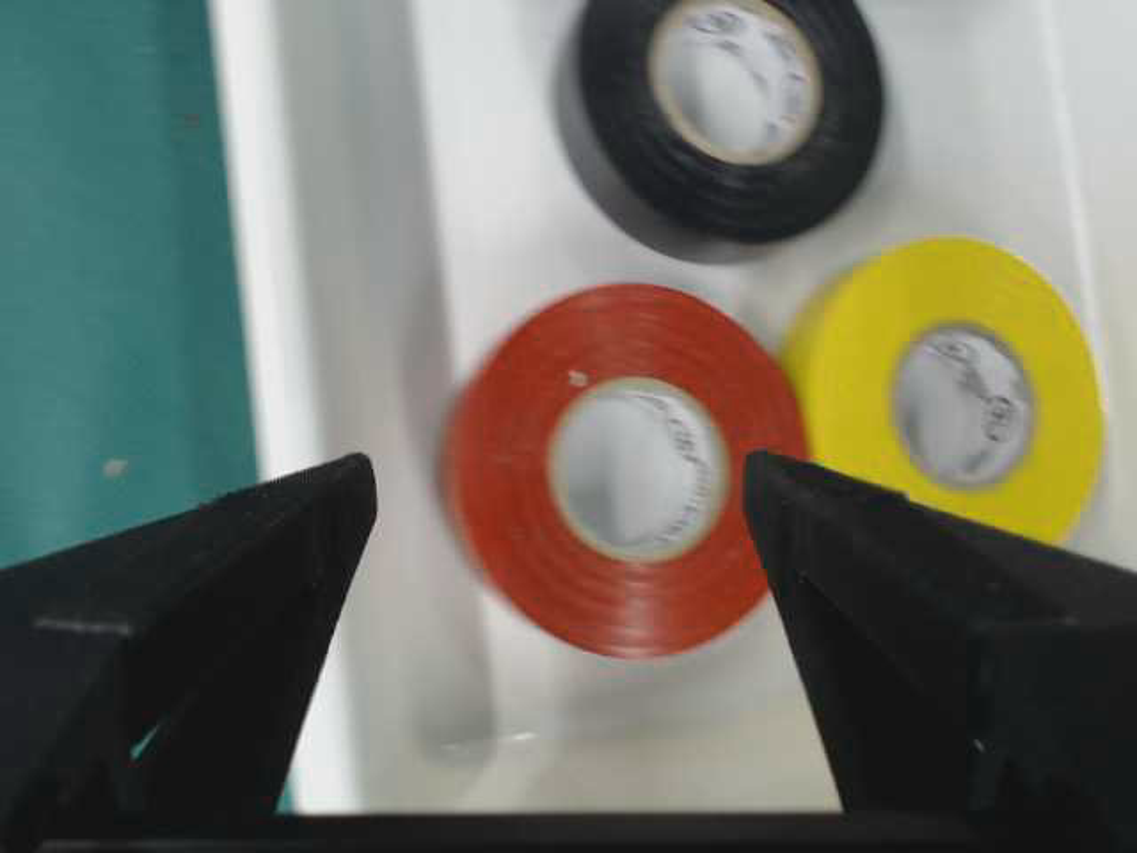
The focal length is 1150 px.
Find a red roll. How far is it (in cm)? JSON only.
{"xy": [620, 468], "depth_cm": 24.3}
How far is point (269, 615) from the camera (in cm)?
11.9
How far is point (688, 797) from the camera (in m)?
0.241
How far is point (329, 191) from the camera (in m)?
0.223
